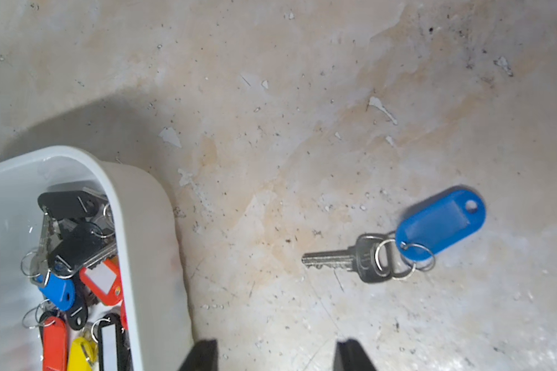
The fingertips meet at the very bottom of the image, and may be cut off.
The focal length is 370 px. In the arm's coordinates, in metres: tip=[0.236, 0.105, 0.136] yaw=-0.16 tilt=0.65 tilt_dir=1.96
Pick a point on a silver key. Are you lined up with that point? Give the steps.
Silver key: at (354, 259)
Going straight down, the gripper lands at: (345, 264)
Gap right in the image ≈ 0.005 m
Gap up in the image ≈ 0.003 m
Image right, in the arm's axes = (cos(yaw), sin(yaw)) = (cos(-0.16), sin(-0.16)) = (0.987, -0.159)
Image up, in the arm's axes = (-sin(yaw), cos(yaw)) = (0.159, 0.987)
Move = gap right * image right + gap up * image up = 0.005 * (0.987, -0.159) + 0.003 * (0.159, 0.987) = (0.005, 0.002) m
Goal = tip + move = (0.236, 0.105) + (0.005, 0.002) = (0.241, 0.107) m
Distance to move = sqrt(0.005^2 + 0.002^2) = 0.005 m
Lined up (within 0.02 m)? 0.005 < 0.02, so yes
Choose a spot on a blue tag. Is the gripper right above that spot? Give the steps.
Blue tag: at (454, 216)
Going straight down, the gripper lands at: (345, 264)
Gap right in the image ≈ 0.056 m
Gap up in the image ≈ 0.028 m
Image right, in the arm's axes = (cos(yaw), sin(yaw)) = (cos(-0.16), sin(-0.16)) = (0.987, -0.159)
Image up, in the arm's axes = (-sin(yaw), cos(yaw)) = (0.159, 0.987)
Move = gap right * image right + gap up * image up = 0.056 * (0.987, -0.159) + 0.028 * (0.159, 0.987) = (0.060, 0.019) m
Goal = tip + move = (0.236, 0.105) + (0.060, 0.019) = (0.296, 0.124) m
Distance to move = sqrt(0.060^2 + 0.019^2) = 0.063 m
Lined up (within 0.02 m)? 0.063 >= 0.02, so no
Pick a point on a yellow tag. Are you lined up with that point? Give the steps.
Yellow tag: at (84, 349)
Going straight down, the gripper lands at: (345, 264)
Gap right in the image ≈ -0.179 m
Gap up in the image ≈ -0.066 m
Image right, in the arm's axes = (cos(yaw), sin(yaw)) = (cos(-0.16), sin(-0.16)) = (0.987, -0.159)
Image up, in the arm's axes = (-sin(yaw), cos(yaw)) = (0.159, 0.987)
Move = gap right * image right + gap up * image up = -0.179 * (0.987, -0.159) + (-0.066) * (0.159, 0.987) = (-0.187, -0.037) m
Goal = tip + move = (0.236, 0.105) + (-0.187, -0.037) = (0.049, 0.068) m
Distance to move = sqrt((-0.187)^2 + (-0.037)^2) = 0.191 m
Lined up (within 0.02 m)? 0.191 >= 0.02, so no
